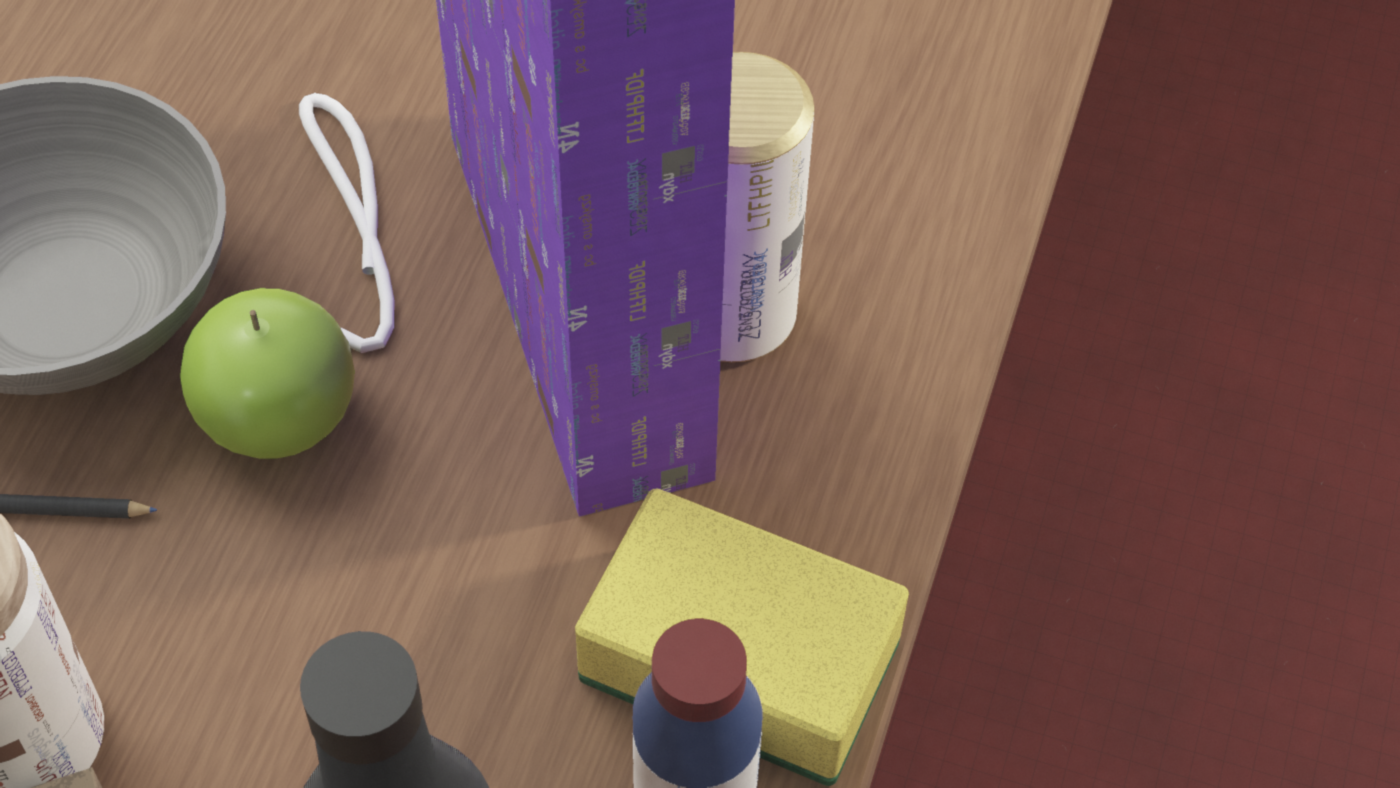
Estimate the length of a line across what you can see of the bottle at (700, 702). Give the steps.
Physical size ≈ 4.1 cm
Edge pixels: (634, 702), (760, 702)
Size in the image = 760 - 634 = 126 px
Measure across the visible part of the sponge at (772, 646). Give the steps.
Physical size ≈ 10.6 cm
Edge pixels: (603, 575), (877, 691)
Size in the image = sqrt((877 - 603)^2 + (691 - 575)^2) = 298 px
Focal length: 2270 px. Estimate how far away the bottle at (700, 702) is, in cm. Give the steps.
Depth = focal length * physical size / size in the image = 2270 * 4.1 / 126 = 73.9 cm
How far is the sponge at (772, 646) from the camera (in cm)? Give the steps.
Depth = focal length * physical size / size in the image = 2270 * 10.6 / 298 = 80.7 cm
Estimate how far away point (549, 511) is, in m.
0.882
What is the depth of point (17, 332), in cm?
92.0
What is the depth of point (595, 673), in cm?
82.9
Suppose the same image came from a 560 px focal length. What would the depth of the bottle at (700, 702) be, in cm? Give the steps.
Depth = focal length * physical size / size in the image = 560 * 4.1 / 126 = 18.2 cm
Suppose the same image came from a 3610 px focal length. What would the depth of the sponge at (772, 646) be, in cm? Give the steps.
Depth = focal length * physical size / size in the image = 3610 * 10.6 / 298 = 128.4 cm
